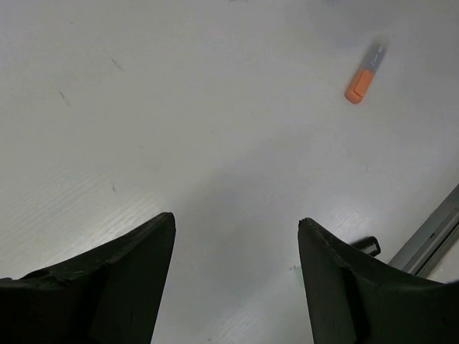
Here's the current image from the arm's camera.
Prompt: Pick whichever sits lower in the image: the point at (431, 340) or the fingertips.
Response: the point at (431, 340)

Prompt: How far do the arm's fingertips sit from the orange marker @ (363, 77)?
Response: 345 mm

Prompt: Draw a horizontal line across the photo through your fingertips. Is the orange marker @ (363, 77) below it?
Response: no

